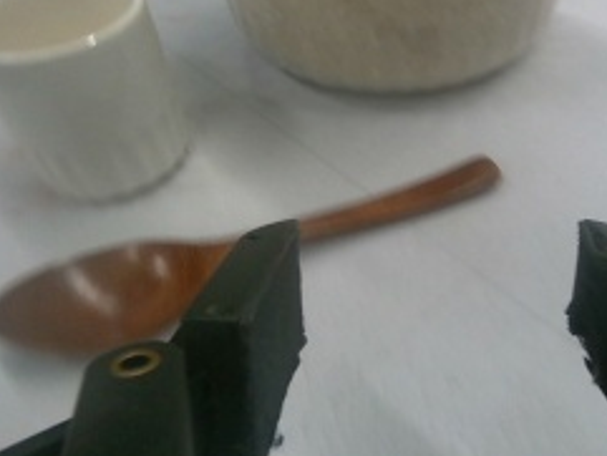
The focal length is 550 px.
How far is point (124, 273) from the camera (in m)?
0.19
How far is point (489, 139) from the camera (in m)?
0.24
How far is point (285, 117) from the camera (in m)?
0.26
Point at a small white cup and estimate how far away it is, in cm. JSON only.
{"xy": [89, 89], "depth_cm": 18.4}
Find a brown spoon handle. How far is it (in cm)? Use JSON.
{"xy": [454, 185], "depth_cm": 22.0}
